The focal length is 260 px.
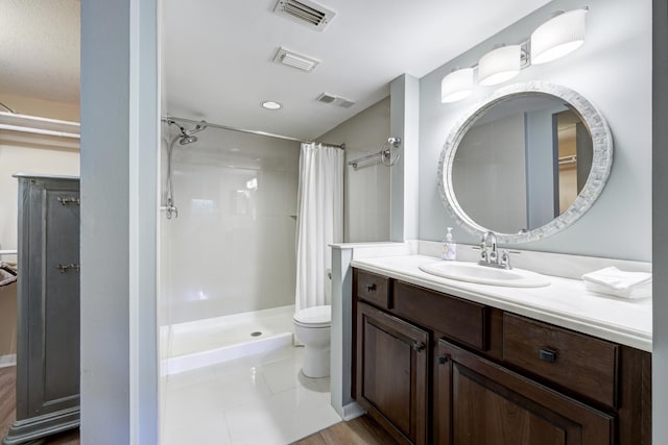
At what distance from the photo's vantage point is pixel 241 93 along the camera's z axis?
2.06 metres

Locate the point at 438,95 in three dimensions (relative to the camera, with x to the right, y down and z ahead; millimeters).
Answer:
(695, -844, 1726)

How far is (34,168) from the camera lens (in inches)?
80.0

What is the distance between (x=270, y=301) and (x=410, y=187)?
7.20ft

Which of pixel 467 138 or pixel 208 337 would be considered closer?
pixel 467 138

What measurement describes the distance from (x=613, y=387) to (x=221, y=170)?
10.2 ft

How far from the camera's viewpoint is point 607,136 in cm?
104

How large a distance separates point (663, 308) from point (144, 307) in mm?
1291

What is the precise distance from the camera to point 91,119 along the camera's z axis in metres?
0.67

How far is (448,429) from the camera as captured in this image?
99 cm

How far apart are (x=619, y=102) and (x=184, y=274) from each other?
10.9 feet

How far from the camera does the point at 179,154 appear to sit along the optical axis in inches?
104

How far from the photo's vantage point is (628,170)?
98 centimetres

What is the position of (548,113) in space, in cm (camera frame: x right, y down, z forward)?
(101, -51, 122)

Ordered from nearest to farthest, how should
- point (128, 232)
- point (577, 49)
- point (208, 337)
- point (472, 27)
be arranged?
point (128, 232), point (577, 49), point (472, 27), point (208, 337)

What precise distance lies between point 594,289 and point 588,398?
39 centimetres

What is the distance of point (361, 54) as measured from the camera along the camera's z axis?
1594mm

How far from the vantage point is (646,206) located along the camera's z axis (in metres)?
0.94

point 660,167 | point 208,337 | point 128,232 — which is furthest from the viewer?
point 208,337

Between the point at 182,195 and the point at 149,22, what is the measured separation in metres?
2.09

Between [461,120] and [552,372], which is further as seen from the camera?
[461,120]

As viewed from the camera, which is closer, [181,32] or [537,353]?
[537,353]

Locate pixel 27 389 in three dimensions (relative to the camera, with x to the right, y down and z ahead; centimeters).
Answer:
(-152, 83, 129)
